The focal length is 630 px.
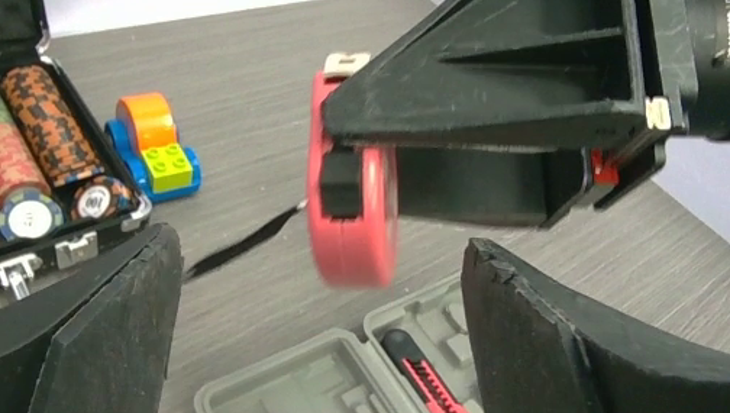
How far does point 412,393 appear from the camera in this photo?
431 millimetres

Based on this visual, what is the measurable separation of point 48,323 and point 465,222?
0.566 feet

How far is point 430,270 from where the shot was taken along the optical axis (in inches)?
21.27

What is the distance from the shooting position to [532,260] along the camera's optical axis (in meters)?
0.583

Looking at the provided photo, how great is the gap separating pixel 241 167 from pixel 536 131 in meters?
0.425

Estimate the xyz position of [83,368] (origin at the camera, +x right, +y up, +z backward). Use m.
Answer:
(-0.042, -0.024, -0.092)

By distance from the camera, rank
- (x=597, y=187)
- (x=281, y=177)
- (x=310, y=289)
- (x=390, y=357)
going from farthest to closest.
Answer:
(x=281, y=177)
(x=310, y=289)
(x=390, y=357)
(x=597, y=187)

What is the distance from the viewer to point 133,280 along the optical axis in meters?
0.114

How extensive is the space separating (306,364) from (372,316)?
6.8 centimetres

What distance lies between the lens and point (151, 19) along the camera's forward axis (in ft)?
2.231

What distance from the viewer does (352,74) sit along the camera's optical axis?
0.180 meters

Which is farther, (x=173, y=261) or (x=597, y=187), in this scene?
(x=597, y=187)

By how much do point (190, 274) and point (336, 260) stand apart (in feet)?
1.033

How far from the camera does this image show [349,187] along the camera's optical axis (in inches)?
6.72

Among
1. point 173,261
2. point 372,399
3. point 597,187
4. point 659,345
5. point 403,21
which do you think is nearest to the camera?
point 659,345

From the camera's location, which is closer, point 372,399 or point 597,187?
point 597,187

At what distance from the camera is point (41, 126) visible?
1.551 ft

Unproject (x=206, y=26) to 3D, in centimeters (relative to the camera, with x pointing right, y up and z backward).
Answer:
(-18.2, 20.5, -69.8)

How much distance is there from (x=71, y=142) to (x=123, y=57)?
0.606 feet

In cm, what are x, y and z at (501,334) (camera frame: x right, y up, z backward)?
(2.5, -2.3, -11.8)

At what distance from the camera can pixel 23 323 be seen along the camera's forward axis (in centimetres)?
8.7

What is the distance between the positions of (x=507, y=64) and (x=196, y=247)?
0.366 m

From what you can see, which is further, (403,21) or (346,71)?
(403,21)
